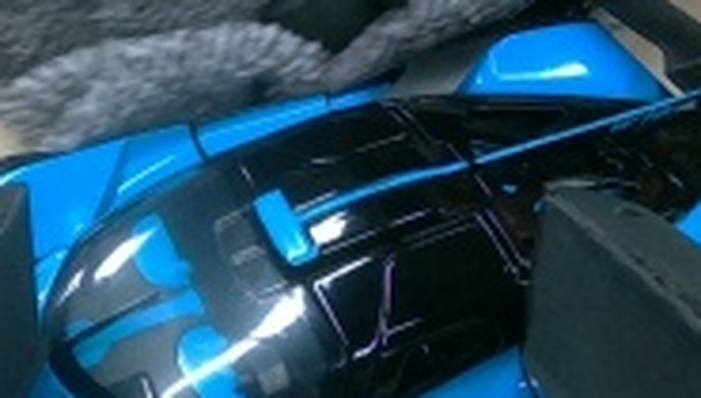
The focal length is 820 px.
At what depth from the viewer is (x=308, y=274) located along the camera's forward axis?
0.105 meters

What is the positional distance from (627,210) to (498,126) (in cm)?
4.0

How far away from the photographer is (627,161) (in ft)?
0.419

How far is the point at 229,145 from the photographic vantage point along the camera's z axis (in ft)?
0.401

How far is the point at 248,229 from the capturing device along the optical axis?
11.0cm

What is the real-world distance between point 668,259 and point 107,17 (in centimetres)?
8.7

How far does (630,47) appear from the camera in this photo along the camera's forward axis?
14.9 centimetres

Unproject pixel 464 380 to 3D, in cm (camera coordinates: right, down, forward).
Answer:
(1.4, 2.3, 10.7)

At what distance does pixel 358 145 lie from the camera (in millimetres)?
120

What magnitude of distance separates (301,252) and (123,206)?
1.09 inches

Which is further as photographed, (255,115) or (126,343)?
(255,115)

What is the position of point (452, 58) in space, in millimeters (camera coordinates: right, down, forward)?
(17, -24, 143)

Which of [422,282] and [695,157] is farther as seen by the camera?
[695,157]

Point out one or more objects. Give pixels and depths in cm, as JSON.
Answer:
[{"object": "blue toy car", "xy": [312, 365], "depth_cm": 10.1}]

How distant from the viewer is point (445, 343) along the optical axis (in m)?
0.106

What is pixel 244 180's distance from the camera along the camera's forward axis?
11.6cm

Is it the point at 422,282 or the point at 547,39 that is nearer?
the point at 422,282

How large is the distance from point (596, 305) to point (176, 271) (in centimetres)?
5.2
